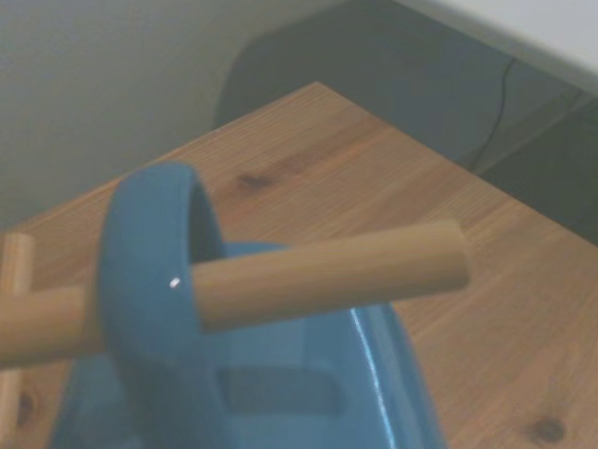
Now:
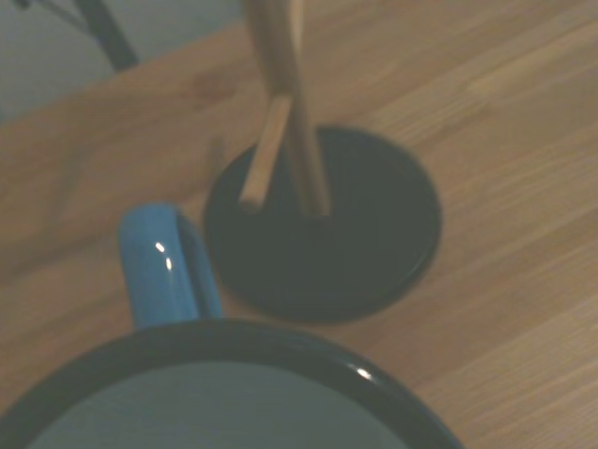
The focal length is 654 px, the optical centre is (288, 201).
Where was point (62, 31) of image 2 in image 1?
out of view
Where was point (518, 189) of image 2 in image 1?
out of view
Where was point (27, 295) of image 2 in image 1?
out of view
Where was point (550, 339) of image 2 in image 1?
out of view
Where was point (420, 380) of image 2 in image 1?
out of view
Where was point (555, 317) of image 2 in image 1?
out of view
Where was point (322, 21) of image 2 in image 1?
[93, 256]
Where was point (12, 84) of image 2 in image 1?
out of view
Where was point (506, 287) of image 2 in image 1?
out of view
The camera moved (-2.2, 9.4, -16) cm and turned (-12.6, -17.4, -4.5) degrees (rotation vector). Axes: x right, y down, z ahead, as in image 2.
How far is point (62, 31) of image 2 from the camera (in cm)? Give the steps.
Match in image 1: out of view, so can't triangulate
Depth ≈ 97.8 cm
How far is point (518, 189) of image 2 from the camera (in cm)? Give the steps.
Match in image 1: out of view, so can't triangulate
Depth ≈ 43.3 cm
